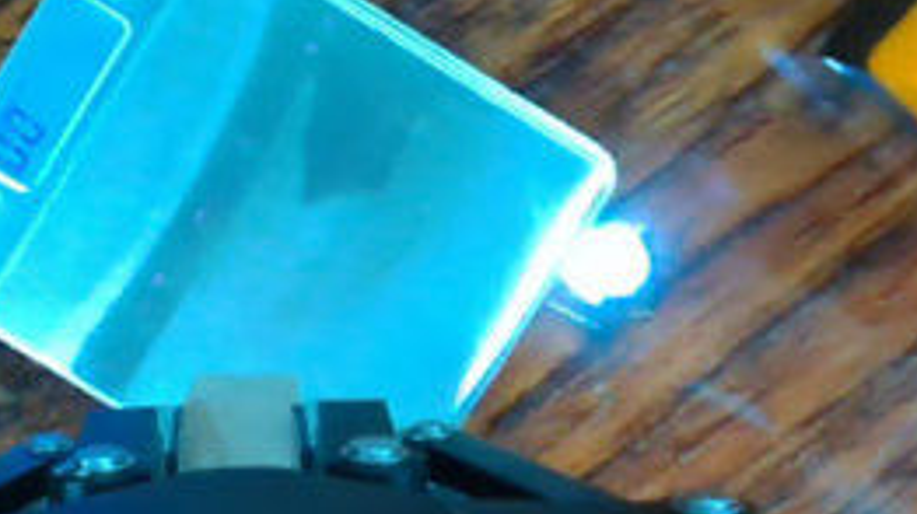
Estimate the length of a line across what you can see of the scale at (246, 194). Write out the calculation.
Real size ≈ 12.3 cm
Edge pixels: (7, 63), (497, 361)
Size in pixels = √((497 - 7)² + (361 - 63)²) = 574 px
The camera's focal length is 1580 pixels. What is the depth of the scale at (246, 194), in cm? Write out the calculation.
Distance from the camera = focal length × real size / size in pixels = 1580 × 12.3 / 574 = 33.9 cm
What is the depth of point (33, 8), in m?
0.345
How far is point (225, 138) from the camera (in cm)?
33.6
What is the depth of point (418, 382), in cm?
33.9
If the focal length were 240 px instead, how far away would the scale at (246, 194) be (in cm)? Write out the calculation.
Distance from the camera = focal length × real size / size in pixels = 240 × 12.3 / 574 = 5.1 cm
